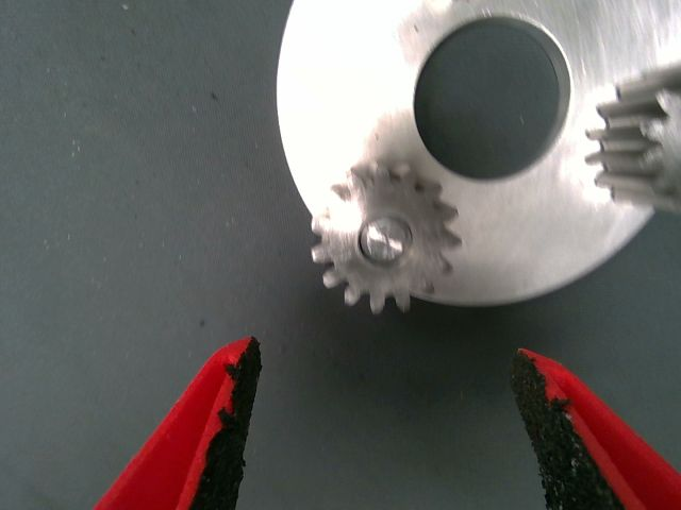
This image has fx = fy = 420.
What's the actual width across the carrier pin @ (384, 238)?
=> 1.4cm
